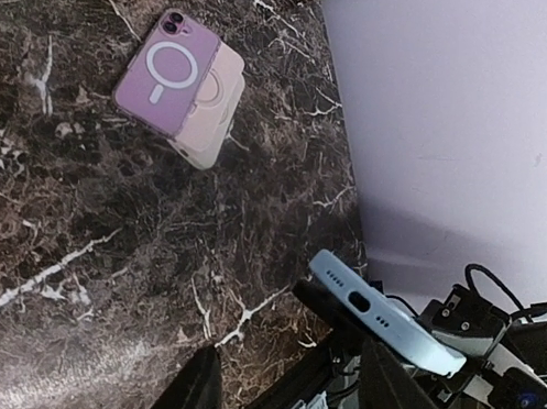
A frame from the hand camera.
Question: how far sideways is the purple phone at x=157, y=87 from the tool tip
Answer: 12.2 cm to the left

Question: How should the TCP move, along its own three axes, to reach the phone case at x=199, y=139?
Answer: 8.6 cm to the left, 4.0 cm down, 28.1 cm forward

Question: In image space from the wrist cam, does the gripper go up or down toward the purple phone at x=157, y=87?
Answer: up

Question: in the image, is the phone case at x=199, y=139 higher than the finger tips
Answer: yes

